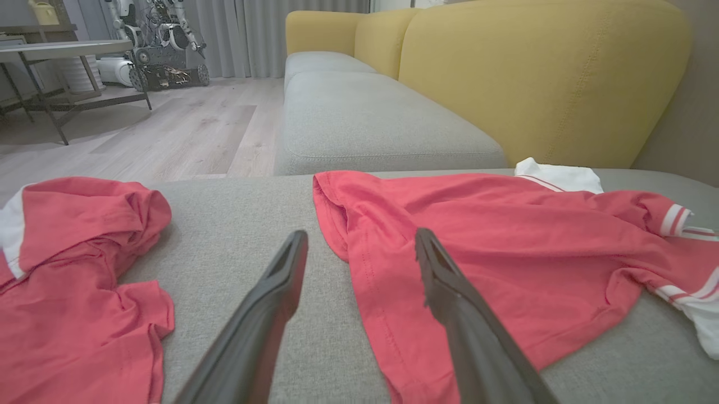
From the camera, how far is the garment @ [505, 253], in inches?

The garment @ [505, 253] sits about 9.3 inches away.

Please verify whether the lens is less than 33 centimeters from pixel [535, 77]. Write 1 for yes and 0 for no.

0

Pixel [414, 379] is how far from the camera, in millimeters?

It's about 169 millimeters away.

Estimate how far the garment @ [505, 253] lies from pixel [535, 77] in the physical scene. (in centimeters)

Roughly 60.9 centimeters in a straight line.

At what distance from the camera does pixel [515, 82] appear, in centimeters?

Its depth is about 69.1 centimeters.

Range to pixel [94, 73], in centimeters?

Somewhere near 233.8 centimeters.

